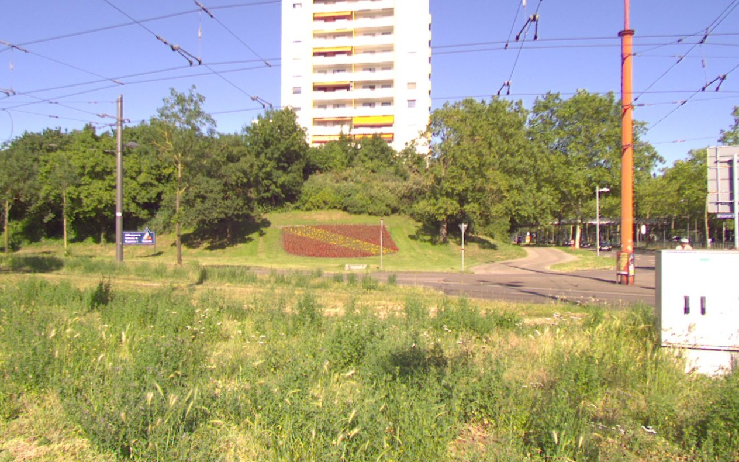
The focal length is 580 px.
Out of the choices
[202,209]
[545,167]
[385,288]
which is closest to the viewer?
[385,288]

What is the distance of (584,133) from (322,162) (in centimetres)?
3404

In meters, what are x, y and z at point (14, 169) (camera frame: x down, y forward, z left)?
(-3.83, 35.15, 22.56)

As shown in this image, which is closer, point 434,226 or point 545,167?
point 434,226

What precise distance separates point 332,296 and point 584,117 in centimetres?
6807

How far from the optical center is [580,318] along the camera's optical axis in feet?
38.7

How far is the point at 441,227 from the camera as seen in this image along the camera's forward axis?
48901 mm

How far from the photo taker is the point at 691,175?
228ft

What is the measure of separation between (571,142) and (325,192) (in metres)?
35.2

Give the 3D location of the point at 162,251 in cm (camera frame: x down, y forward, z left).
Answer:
(165, 4846, 1772)

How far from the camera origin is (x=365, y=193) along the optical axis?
54123mm

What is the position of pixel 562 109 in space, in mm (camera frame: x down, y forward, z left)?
(-14685, 74956, -23727)

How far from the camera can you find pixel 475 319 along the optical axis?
31.3ft

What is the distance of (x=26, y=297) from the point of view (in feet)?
35.9

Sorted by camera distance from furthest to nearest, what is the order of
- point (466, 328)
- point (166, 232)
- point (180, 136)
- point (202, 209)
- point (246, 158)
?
1. point (166, 232)
2. point (246, 158)
3. point (202, 209)
4. point (180, 136)
5. point (466, 328)

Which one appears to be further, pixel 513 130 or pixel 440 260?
pixel 513 130

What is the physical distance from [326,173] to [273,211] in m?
7.90

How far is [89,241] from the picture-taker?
2244 inches

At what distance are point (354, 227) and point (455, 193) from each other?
10162 millimetres

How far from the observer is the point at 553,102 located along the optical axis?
76.2 meters

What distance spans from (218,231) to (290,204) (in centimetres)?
759

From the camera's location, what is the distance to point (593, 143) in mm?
73697

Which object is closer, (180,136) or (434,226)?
(180,136)
